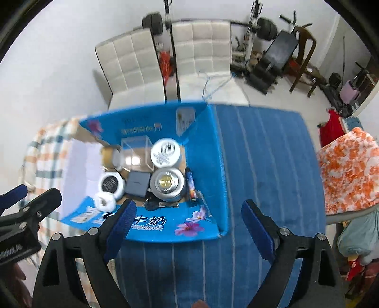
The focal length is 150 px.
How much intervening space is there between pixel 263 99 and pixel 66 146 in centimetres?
172.8

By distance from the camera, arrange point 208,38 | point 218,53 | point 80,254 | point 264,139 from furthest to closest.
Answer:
1. point 218,53
2. point 208,38
3. point 264,139
4. point 80,254

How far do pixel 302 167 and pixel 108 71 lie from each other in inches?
45.78

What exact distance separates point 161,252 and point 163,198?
0.441ft

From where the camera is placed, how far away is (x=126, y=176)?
34.1cm

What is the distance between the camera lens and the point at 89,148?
12.72 inches

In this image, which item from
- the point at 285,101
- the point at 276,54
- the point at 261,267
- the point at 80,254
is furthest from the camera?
the point at 285,101

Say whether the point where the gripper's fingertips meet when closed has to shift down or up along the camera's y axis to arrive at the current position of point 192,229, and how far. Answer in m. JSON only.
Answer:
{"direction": "down", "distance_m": 0.070}

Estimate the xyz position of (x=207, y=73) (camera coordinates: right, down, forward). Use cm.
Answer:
(14.5, -62.5, 90.6)

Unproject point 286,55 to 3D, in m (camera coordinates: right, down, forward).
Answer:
(1.095, -1.180, 1.013)

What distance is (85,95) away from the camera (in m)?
0.791

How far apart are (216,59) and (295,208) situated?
3.242ft

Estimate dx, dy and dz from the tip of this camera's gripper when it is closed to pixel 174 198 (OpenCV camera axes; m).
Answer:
(-0.026, 0.035, 0.140)

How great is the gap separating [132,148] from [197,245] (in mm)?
283

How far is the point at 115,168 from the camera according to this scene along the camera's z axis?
12.25 inches

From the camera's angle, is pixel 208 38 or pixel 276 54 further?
pixel 276 54

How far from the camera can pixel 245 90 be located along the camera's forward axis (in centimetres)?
140.4

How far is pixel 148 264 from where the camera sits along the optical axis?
10.35 inches

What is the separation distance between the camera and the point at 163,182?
274 mm

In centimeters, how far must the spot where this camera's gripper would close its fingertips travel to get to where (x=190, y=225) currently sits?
11.8

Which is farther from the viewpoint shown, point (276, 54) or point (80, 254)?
point (276, 54)

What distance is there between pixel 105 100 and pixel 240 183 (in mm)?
1253

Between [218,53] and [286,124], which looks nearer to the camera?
[286,124]

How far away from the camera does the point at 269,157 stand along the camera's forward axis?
1.118 ft

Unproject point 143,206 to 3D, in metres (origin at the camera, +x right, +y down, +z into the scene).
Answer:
(-0.100, 0.103, 0.313)

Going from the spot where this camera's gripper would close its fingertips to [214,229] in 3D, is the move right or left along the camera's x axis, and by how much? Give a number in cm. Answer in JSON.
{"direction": "right", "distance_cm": 3.9}

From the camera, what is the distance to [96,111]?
3.100 ft
